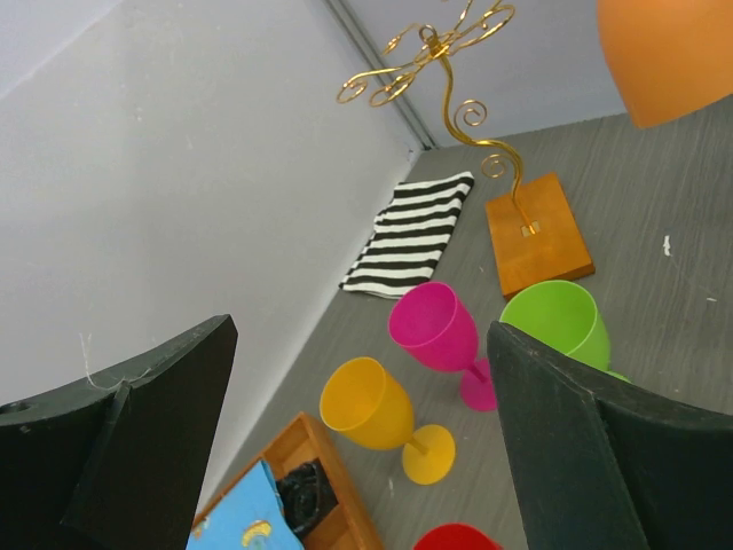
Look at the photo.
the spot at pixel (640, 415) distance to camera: 2.8 in
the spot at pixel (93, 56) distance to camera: 24.8 in
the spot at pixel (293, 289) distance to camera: 34.1 in
